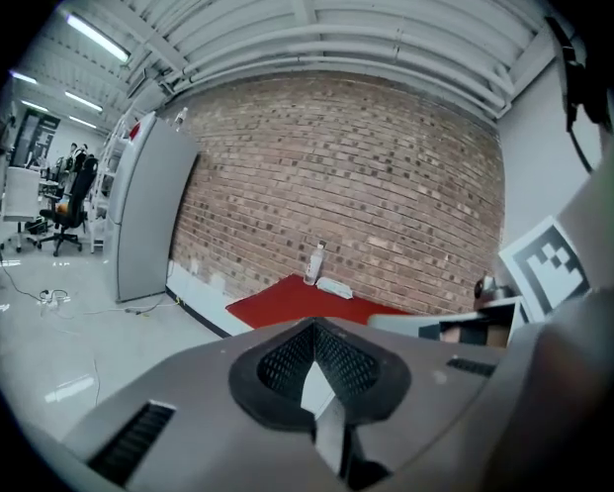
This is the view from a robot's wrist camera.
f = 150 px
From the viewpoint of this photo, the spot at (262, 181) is 984 millimetres away.
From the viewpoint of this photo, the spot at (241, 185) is 1022 millimetres away.
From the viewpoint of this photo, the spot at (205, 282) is 1109 millimetres away.
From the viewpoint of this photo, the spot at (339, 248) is 878 millimetres away.
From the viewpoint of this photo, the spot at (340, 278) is 877 millimetres away.
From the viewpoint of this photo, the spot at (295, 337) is 93 millimetres away.
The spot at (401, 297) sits 796 millimetres from the camera.
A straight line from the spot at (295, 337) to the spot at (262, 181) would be 1074 millimetres long.
